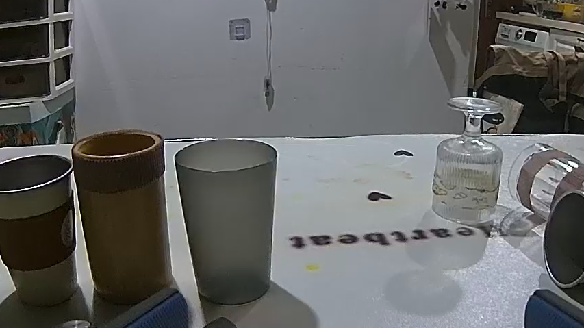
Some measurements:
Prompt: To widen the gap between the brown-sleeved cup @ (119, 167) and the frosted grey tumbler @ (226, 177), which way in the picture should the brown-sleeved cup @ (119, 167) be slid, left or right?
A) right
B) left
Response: B

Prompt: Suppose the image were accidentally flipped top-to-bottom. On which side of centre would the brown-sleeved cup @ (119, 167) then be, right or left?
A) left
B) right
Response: A

